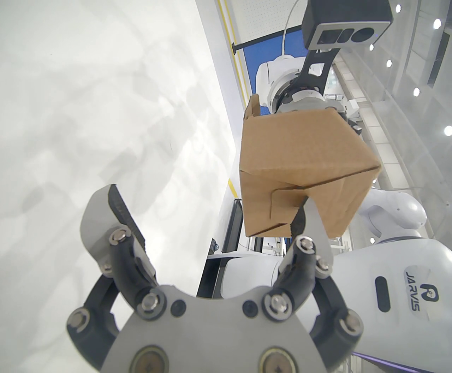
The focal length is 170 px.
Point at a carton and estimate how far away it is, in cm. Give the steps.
Pixel: (303, 152)
Edges: (239, 164), (376, 177)
Span in pixels = √((376 - 239)² + (177 - 164)²) = 138 px
Real span ≈ 7.9 cm
Depth = focal length · real span / span in pixels = 170 · 7.9 / 138 = 9.7 cm
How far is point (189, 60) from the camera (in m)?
0.377
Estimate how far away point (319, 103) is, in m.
0.191
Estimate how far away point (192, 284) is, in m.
0.404
